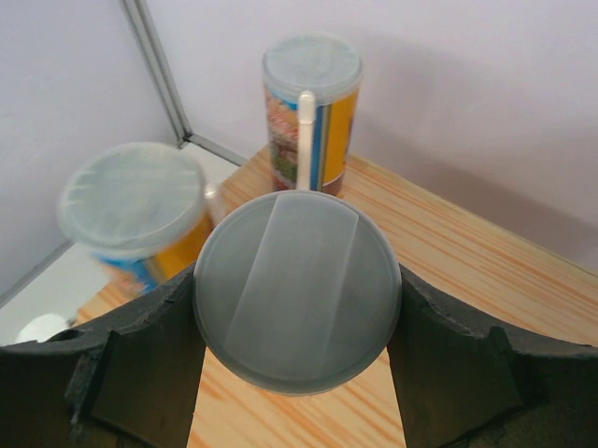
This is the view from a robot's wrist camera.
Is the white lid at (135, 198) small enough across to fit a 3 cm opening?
no
